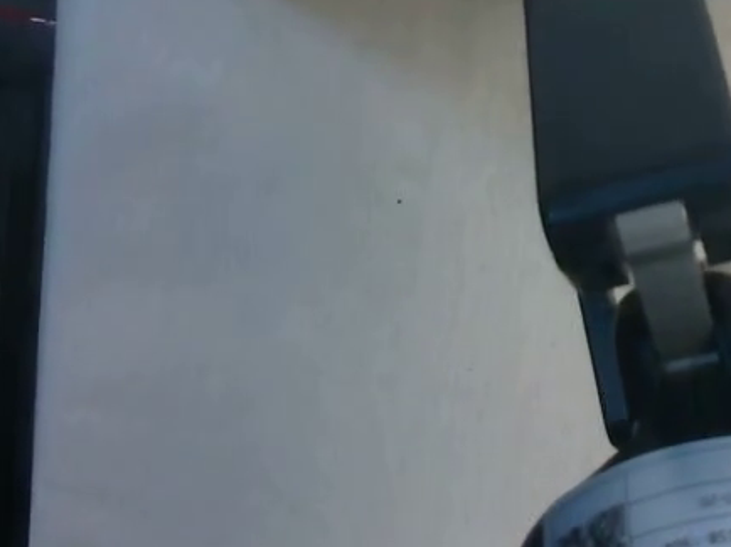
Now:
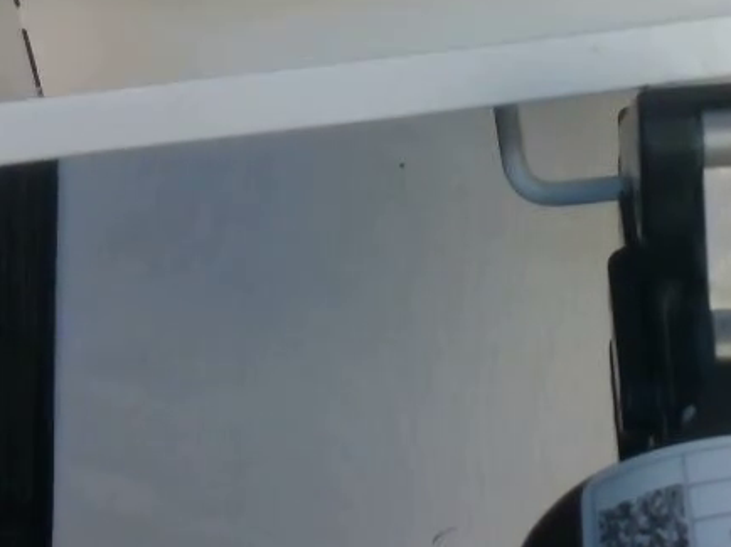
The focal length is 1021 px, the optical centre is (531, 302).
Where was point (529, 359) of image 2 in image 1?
[519, 396]
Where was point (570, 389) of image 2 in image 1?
[558, 427]
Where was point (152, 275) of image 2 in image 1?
[140, 303]
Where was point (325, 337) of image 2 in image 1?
[315, 370]
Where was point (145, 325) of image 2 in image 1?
[131, 354]
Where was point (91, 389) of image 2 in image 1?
[73, 417]
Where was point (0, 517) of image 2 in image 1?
out of view
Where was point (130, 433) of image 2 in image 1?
[111, 462]
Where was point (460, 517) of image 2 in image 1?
out of view
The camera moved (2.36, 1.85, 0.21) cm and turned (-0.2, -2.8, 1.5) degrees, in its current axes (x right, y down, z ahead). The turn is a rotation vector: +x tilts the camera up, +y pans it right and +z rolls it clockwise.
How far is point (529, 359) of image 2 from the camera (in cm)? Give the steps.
In image 1: (519, 396)
Lens distortion: small
With the camera's turn undone = (519, 396) rotated by (0.2, 2.8, -1.5) degrees = (571, 392)
Parallax in x = 571 - 529 = 42 px
Pixels from centre = 571 - 531 = 40 px
Depth = (focal length * move right - pixels from centre * move ahead) / parallax = (1021 * 2.36 - 40 * 0.21) / 42 = (2409.56 - 8.4) / 42 = 2401.16 / 42 = 57.2 cm
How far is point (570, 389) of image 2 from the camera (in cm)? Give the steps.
In image 1: (558, 427)
Lens distortion: small
With the camera's turn undone = (558, 427) rotated by (0.2, 2.8, -1.5) degrees = (611, 422)
Parallax in x = 611 - 570 = 41 px
Pixels from centre = 611 - 531 = 80 px
Depth = (focal length * move right - pixels from centre * move ahead) / parallax = (1021 * 2.36 - 80 * 0.21) / 41 = (2409.56 - 16.8) / 41 = 2392.76 / 41 = 58.4 cm
